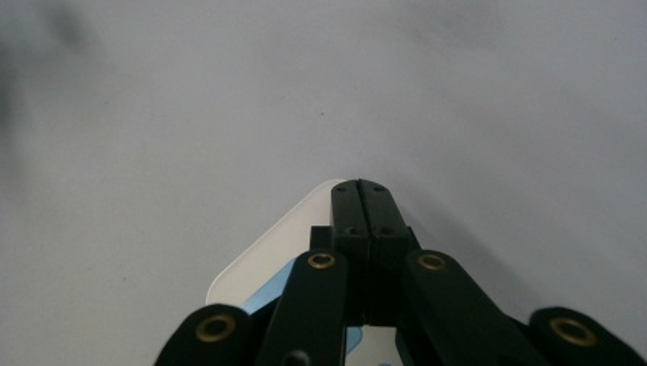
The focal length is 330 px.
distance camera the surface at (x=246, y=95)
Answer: About 18.4 centimetres
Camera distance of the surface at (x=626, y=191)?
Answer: About 12.1 centimetres
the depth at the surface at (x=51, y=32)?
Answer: About 25.9 centimetres
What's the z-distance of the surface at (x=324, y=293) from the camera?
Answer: About 6.2 centimetres
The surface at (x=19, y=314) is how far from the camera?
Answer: About 16.8 centimetres
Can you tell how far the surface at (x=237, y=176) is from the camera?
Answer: About 16.6 centimetres
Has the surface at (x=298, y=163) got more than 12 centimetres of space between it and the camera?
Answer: Yep
